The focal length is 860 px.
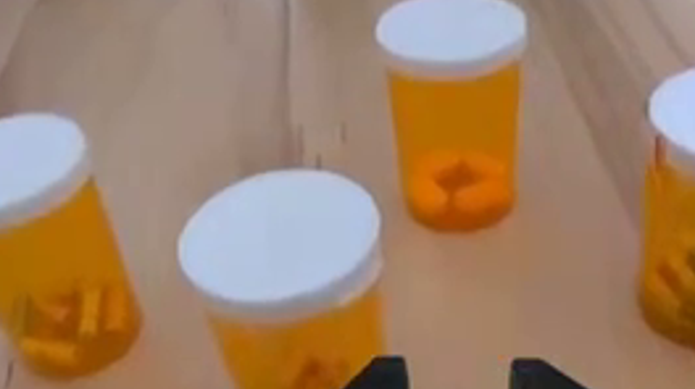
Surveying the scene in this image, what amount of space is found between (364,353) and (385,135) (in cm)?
15.4

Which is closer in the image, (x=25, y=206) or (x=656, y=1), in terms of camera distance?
(x=25, y=206)

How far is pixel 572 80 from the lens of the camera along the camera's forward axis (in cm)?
35.2

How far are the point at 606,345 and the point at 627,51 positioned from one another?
17.3 centimetres

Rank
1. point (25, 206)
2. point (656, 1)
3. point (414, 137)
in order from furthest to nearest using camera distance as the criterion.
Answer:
point (656, 1), point (414, 137), point (25, 206)

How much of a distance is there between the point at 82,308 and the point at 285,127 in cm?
13.2

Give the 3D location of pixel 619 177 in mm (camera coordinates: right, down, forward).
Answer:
(96, -6, 297)

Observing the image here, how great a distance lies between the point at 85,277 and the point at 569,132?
0.182 m

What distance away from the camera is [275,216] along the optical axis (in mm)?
191

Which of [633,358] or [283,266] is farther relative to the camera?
[633,358]

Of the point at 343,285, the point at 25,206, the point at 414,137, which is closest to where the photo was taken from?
the point at 343,285

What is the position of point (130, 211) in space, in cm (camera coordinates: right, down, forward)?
(-7.8, 0.7, 31.2)

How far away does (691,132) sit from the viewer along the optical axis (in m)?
0.200

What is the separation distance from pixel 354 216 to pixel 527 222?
0.370ft

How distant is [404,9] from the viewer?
0.871ft

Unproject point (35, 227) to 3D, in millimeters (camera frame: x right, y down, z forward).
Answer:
(-79, 9, 220)

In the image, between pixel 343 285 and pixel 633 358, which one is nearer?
pixel 343 285

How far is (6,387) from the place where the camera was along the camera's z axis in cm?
24.7

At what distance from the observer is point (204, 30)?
1.405ft

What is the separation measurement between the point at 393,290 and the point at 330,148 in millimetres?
84

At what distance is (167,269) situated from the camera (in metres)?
0.283

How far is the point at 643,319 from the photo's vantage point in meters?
0.242

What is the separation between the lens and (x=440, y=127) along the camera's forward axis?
260 millimetres
